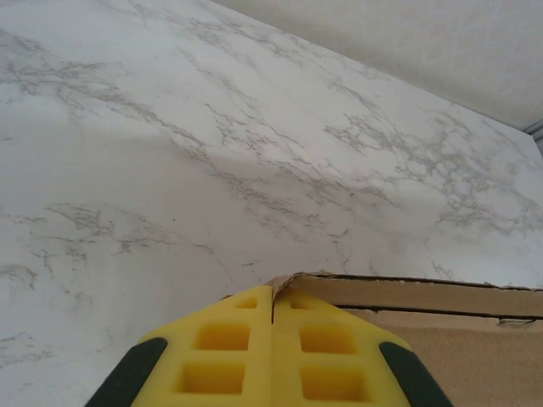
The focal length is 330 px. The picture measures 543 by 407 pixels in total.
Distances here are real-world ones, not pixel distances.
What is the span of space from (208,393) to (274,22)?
519 mm

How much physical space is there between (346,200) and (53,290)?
0.969ft

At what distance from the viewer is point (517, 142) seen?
0.667 meters

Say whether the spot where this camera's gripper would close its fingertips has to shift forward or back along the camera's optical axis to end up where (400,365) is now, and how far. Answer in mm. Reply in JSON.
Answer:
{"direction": "back", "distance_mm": 39}

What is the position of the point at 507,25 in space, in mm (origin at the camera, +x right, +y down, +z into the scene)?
(366, -273, 508)

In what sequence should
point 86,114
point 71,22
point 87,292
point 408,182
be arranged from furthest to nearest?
point 408,182
point 71,22
point 86,114
point 87,292

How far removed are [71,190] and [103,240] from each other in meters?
0.049

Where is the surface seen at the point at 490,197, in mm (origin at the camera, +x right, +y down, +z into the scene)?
(357, -8, 532)

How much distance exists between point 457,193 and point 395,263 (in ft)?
0.648

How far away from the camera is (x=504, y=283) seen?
450mm

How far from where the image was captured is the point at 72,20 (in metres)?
0.334

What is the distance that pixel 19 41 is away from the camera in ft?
0.982

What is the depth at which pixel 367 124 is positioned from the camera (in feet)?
1.551

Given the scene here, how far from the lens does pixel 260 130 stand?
0.379 metres

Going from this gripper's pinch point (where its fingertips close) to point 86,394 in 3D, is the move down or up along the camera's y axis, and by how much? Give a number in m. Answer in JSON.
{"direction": "down", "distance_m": 0.095}

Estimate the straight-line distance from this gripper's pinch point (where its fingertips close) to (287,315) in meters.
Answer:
0.022

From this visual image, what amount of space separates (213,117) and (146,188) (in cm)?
11.4

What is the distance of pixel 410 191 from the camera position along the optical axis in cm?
44.8

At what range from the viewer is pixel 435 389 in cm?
5.1

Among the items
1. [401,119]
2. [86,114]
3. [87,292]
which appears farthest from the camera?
[401,119]

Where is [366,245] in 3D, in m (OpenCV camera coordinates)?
(0.108, 0.049, 0.372)

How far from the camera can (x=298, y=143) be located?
1.297ft

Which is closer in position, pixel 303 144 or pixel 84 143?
pixel 84 143

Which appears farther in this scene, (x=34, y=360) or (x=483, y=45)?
(x=483, y=45)

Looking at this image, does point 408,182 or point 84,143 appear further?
point 408,182

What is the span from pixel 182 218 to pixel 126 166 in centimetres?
6.7

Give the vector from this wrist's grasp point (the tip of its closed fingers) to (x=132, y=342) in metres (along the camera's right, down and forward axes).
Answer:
(-0.100, 0.071, 0.141)
